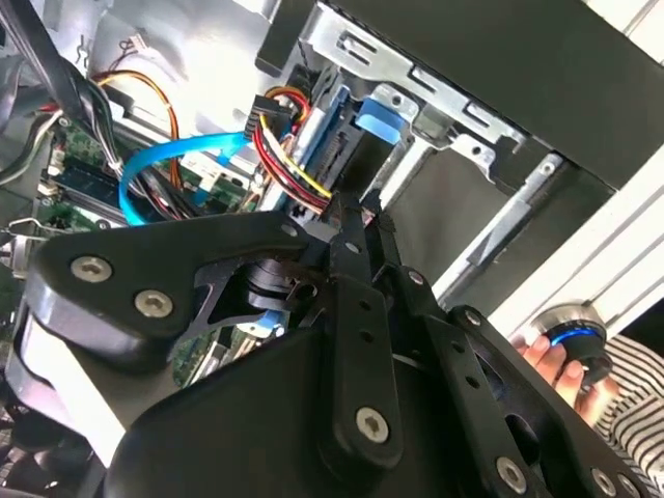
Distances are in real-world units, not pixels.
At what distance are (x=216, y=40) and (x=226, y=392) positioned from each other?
273mm

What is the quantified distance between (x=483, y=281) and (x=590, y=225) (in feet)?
0.819

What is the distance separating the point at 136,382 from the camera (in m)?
0.066

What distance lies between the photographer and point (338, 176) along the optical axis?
0.539 ft

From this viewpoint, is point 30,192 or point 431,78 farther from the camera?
point 30,192

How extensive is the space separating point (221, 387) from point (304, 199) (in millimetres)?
107

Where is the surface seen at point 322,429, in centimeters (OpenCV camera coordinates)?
(-0.1, 2.8, 6.3)

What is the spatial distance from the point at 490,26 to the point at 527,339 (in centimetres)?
36.5

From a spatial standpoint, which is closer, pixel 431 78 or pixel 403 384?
pixel 403 384

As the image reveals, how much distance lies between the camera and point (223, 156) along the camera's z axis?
0.855 feet

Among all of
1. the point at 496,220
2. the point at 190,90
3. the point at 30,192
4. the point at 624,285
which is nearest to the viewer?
the point at 496,220

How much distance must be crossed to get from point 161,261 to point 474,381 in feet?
0.221

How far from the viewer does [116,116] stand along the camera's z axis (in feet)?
0.962

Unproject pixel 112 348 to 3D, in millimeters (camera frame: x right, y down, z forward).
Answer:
(-34, 16, 64)

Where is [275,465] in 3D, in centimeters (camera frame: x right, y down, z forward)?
(-0.8, 3.1, 5.8)

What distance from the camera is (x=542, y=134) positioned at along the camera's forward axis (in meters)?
0.133

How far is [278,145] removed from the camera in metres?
0.160

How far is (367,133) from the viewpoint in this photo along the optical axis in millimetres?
155

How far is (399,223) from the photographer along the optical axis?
304 mm

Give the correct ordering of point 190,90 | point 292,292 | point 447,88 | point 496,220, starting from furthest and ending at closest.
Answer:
point 190,90, point 496,220, point 447,88, point 292,292

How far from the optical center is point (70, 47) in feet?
0.737

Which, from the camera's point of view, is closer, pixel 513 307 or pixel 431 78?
pixel 431 78

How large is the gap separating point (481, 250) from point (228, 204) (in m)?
0.217
